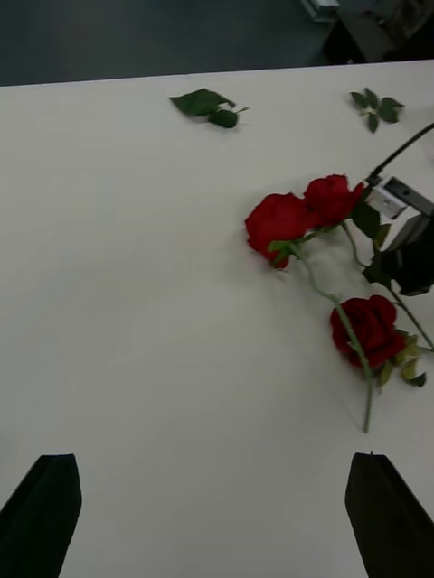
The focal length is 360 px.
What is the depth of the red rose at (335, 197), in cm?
47.0
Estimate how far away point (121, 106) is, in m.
0.48
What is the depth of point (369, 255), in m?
0.53
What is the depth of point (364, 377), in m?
0.45
